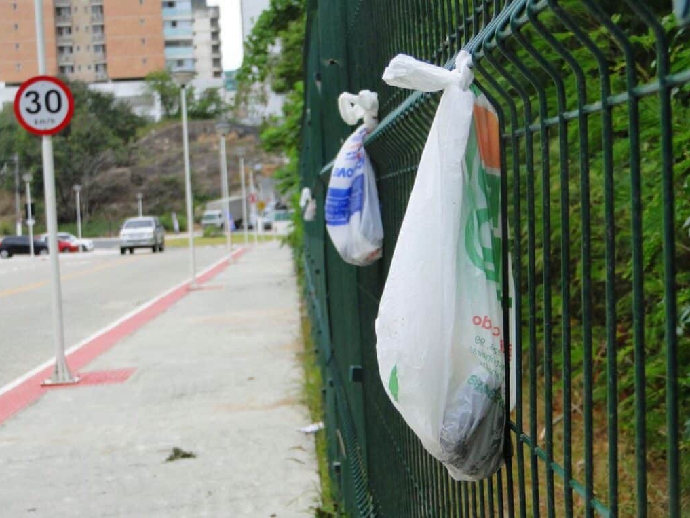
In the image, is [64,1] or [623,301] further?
[64,1]

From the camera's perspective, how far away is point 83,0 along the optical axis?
58579 millimetres

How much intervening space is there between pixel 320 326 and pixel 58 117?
11.9ft

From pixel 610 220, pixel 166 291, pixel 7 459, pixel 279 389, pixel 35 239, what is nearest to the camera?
pixel 610 220

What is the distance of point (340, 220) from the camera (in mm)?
3246

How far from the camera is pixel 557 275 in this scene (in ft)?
17.8

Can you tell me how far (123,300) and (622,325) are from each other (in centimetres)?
1592

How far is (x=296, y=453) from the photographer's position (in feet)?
20.0

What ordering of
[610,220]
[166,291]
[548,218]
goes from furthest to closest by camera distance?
[166,291] > [548,218] > [610,220]

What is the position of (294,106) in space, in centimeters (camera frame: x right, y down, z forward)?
(-75, -226, 1551)

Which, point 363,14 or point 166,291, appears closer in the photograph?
point 363,14

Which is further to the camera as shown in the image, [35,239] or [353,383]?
[35,239]

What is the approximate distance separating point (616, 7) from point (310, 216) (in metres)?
4.46

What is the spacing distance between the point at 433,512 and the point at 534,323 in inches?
40.2

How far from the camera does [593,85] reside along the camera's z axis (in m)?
3.73

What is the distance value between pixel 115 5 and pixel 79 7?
6165 mm

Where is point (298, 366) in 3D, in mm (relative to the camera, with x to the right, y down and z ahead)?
(-419, 960, 9382)

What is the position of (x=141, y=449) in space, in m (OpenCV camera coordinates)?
(-1.24, 1.16, 6.39)

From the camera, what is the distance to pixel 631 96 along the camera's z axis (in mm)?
1002

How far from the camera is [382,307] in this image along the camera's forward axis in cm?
180

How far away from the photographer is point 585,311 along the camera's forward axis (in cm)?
121

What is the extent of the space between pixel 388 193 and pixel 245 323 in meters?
10.6

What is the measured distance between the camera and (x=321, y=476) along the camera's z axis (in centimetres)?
564
